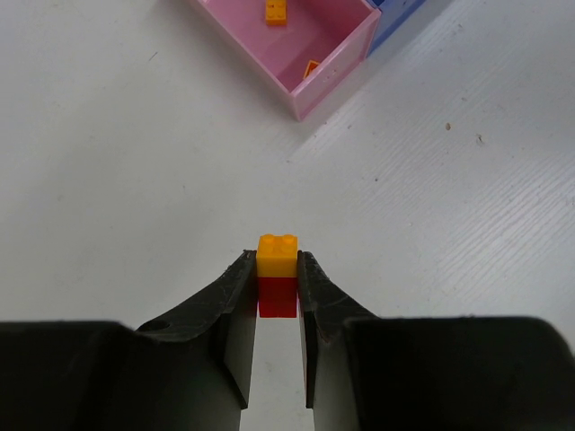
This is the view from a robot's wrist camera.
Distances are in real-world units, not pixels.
Distance of point (230,274) relative to point (334,188)? Round it. Tell me briefly.
Answer:
Approximately 19 cm.
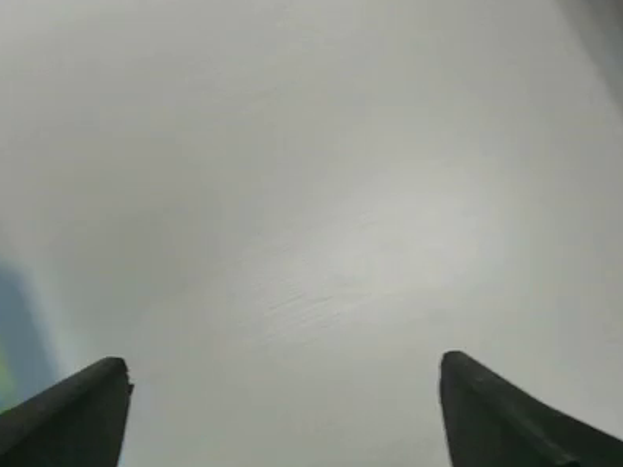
Distance of point (492,352) relative to point (587,165)? Round it. Tell me briefly.
Answer:
Approximately 15 cm.
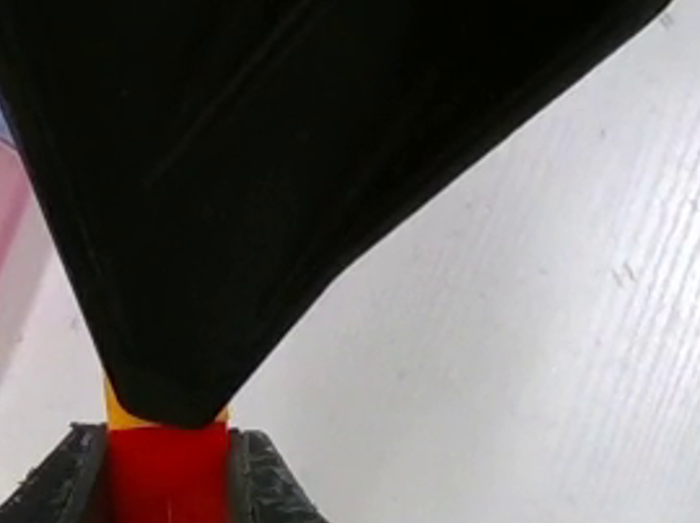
Distance of point (141,102) relative to point (675,314)? Round it. Tell me briefly.
Answer:
Approximately 29 cm.
